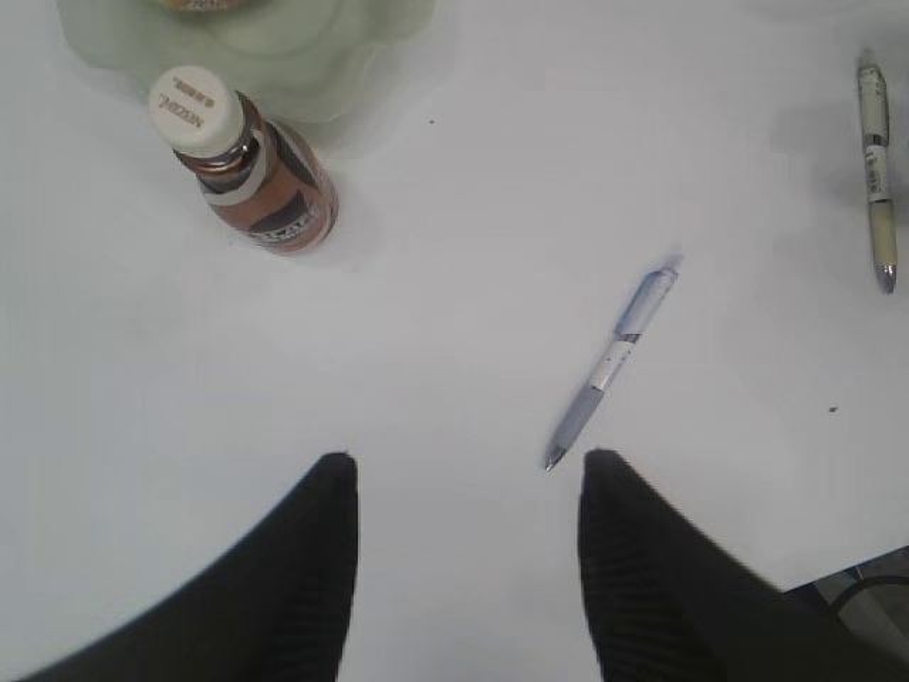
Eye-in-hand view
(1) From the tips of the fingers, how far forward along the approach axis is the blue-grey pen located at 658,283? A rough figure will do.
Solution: 0.29 m.
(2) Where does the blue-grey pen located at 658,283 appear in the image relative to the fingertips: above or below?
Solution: Above.
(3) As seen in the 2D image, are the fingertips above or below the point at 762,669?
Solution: Above.
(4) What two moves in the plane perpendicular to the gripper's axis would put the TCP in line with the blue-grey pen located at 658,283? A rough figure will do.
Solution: 0.11 m right, 0.06 m down.
